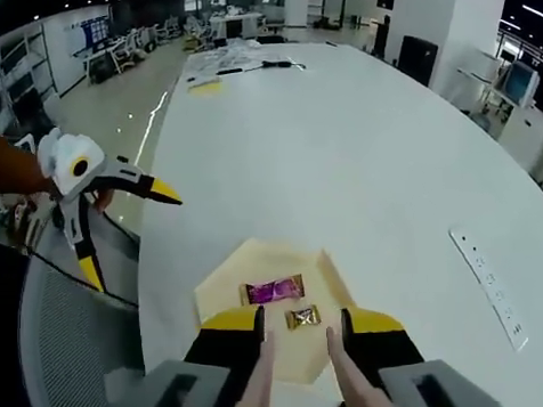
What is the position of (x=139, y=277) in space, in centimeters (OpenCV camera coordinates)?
(-22.8, 12.4, 35.4)

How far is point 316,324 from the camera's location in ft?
0.952

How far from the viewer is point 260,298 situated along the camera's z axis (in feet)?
1.020

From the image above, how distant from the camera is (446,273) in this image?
32.5cm

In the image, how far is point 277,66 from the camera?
1.016 metres

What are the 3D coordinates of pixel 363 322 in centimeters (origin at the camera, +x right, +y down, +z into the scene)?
(3.7, 5.0, 8.7)

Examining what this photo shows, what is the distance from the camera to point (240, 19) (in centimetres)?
401.9

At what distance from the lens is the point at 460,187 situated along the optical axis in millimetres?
460

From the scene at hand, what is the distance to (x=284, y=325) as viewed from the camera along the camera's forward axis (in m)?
0.298

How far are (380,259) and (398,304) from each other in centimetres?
8.5

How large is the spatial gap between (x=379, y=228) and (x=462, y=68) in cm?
269.0

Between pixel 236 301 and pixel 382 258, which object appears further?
pixel 382 258

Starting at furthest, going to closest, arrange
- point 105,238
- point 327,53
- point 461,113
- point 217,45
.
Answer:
point 217,45
point 327,53
point 461,113
point 105,238

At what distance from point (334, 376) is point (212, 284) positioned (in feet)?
0.685

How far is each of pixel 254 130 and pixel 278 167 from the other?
16.7cm

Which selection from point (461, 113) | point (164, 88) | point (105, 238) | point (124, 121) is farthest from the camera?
point (164, 88)

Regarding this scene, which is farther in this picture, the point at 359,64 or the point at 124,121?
the point at 124,121

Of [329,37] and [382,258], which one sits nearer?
[382,258]

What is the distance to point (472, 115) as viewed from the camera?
1905mm

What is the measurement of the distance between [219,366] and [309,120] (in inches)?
26.38

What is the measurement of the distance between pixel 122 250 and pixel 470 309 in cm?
62.4

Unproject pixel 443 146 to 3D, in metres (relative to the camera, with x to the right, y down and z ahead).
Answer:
(0.509, -0.175, 0.575)

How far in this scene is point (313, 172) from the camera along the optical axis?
0.502 metres
